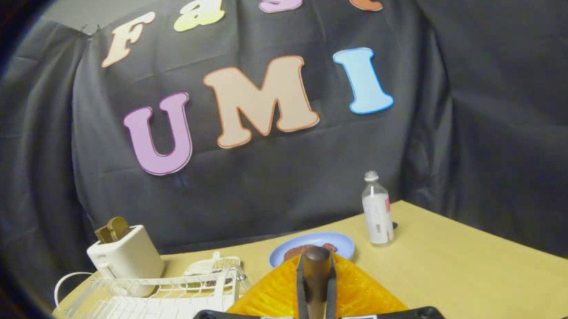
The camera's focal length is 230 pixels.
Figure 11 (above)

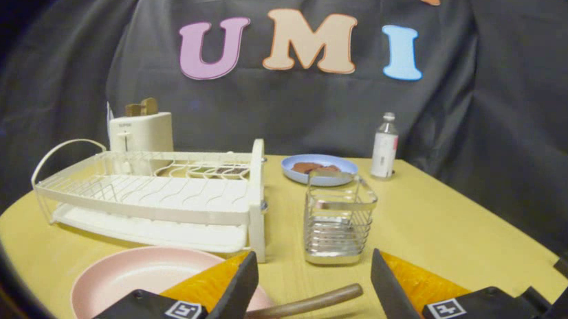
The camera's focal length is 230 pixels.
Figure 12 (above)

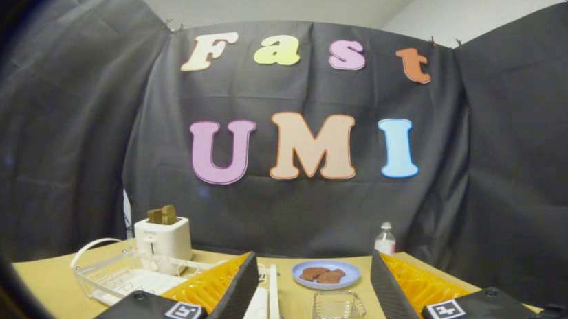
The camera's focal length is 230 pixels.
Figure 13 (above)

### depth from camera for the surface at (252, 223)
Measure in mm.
878

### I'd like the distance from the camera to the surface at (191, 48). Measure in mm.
1091

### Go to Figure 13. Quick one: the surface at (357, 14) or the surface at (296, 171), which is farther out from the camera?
surface at (357, 14)

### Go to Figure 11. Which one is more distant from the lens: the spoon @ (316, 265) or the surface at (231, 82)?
surface at (231, 82)

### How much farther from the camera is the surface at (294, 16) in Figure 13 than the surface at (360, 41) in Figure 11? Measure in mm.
983

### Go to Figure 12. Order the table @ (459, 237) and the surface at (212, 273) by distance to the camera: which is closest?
surface at (212, 273)

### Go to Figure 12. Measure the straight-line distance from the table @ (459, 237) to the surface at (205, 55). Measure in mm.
995

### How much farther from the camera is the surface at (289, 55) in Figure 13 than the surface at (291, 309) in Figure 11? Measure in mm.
1003

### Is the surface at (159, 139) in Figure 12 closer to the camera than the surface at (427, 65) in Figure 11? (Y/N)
Y

